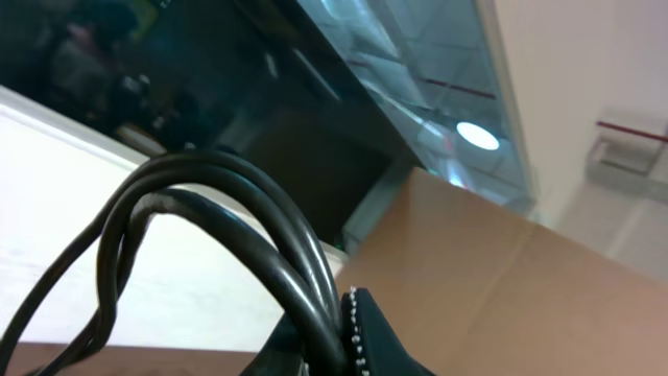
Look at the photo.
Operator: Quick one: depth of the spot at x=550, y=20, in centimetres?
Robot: 132.8 cm
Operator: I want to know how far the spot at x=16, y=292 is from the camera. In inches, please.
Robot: 21.8 in
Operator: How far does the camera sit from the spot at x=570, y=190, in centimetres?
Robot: 287.3 cm
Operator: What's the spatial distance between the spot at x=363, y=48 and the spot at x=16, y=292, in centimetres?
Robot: 119.1 cm
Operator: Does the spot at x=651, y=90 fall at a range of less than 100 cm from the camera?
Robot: No
